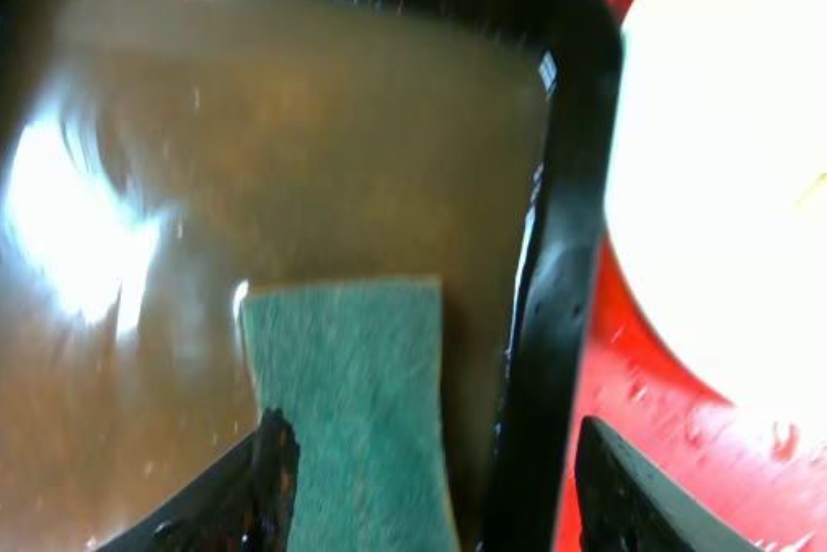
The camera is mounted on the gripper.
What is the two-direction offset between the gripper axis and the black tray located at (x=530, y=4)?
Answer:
Move 1.2 inches to the right and 2.8 inches up.
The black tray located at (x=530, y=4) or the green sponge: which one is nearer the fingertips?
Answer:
The green sponge is the closer one.
